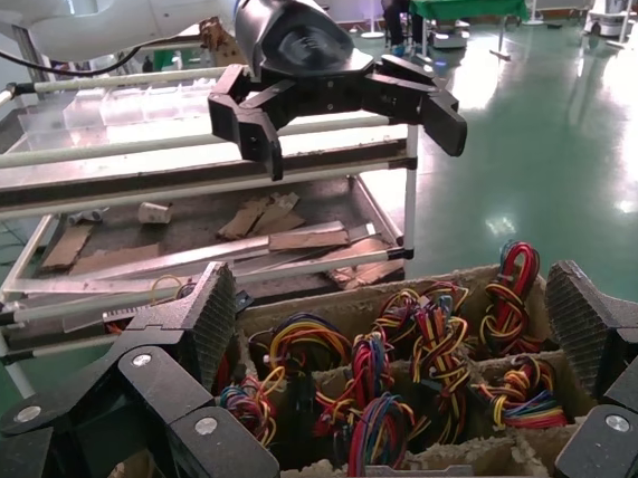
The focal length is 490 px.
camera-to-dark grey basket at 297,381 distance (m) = No dark grey basket in view.
the metal rack at 158,189 depth estimate (m) = 1.19
range the spot at pixel 352,278 to the spot at pixel 627,190 (m) = 1.78
distance camera to the spot at pixel 121,268 (m) = 1.45
